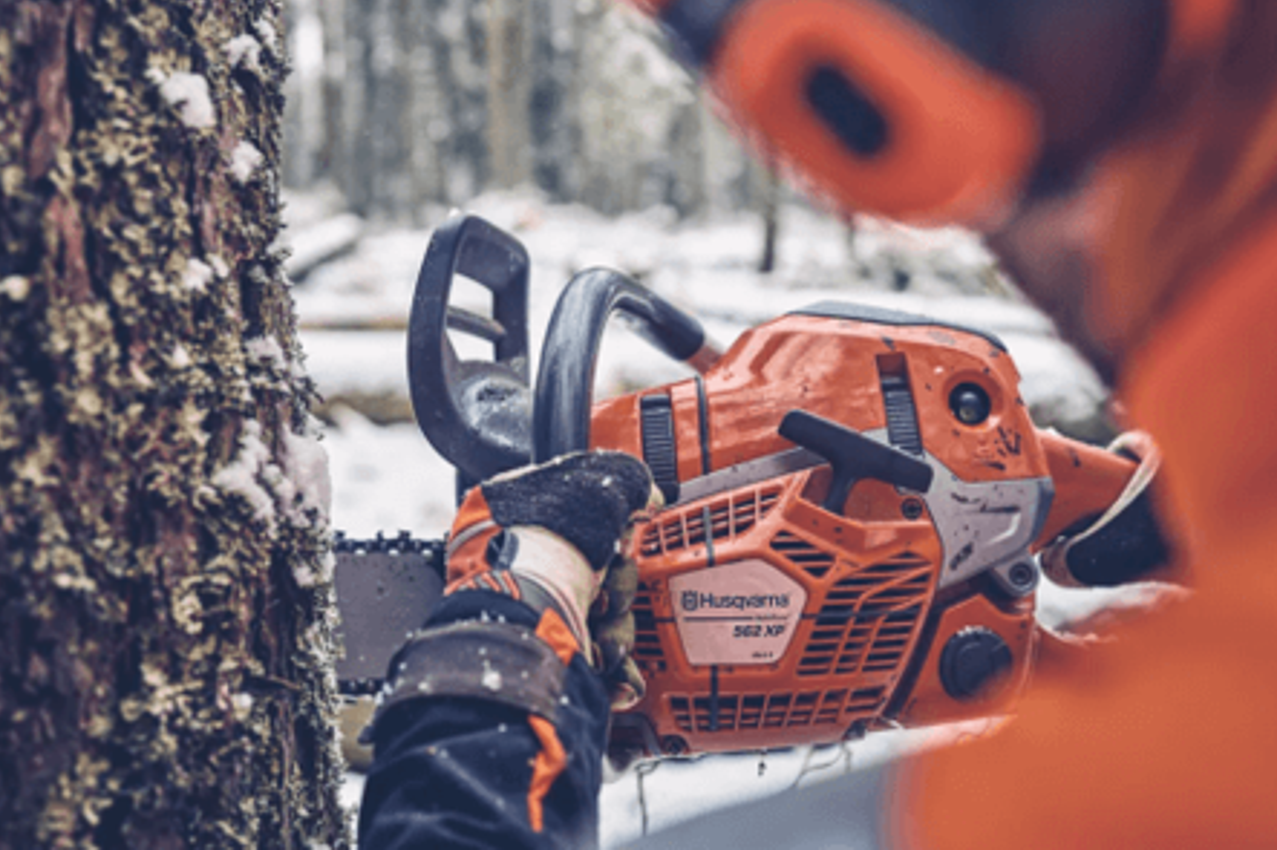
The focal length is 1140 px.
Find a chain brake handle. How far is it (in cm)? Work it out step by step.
Location: (459, 384)
Edges: (468, 214), (477, 482)
Apparent span = sqrt((477 - 468)**2 + (482 - 214)**2) = 268 px
Actual span ~ 13.4 cm
Depth = focal length * actual span / apparent span = 1140 * 13.4 / 268 = 57.0 cm
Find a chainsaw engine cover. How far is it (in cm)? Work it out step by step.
Location: (846, 566)
Edges: (673, 750), (984, 335)
Apparent span = sqrt((984 - 673)**2 + (750 - 335)**2) = 519 px
Actual span ~ 25.8 cm
Depth = focal length * actual span / apparent span = 1140 * 25.8 / 519 = 56.7 cm
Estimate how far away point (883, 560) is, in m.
0.55
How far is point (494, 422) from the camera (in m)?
0.57
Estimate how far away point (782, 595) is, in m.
0.55
